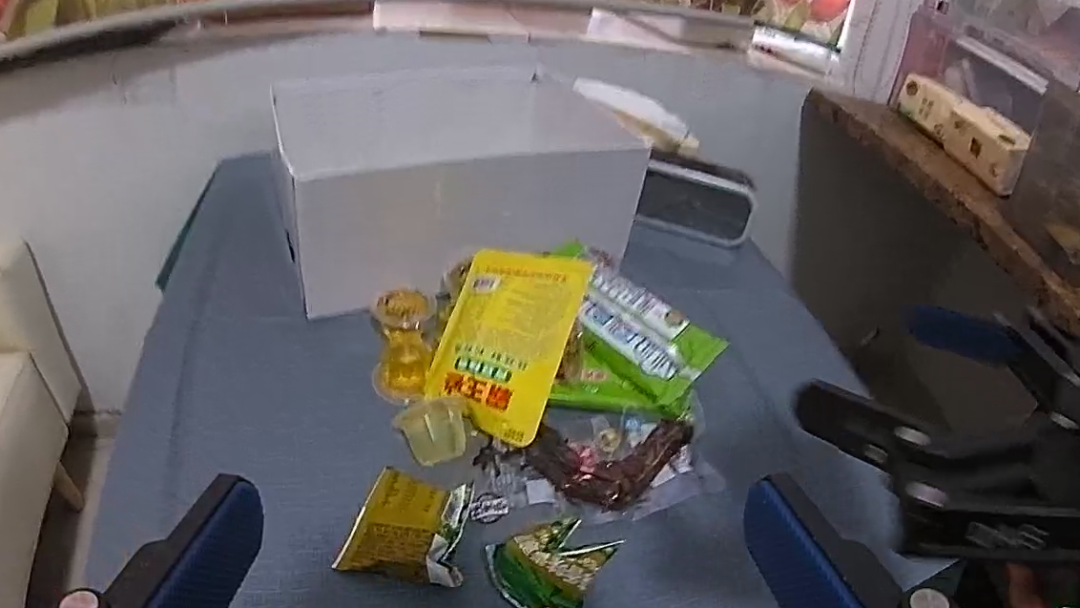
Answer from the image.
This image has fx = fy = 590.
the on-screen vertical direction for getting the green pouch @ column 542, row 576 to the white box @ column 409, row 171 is up
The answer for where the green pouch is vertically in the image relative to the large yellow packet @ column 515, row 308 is down.
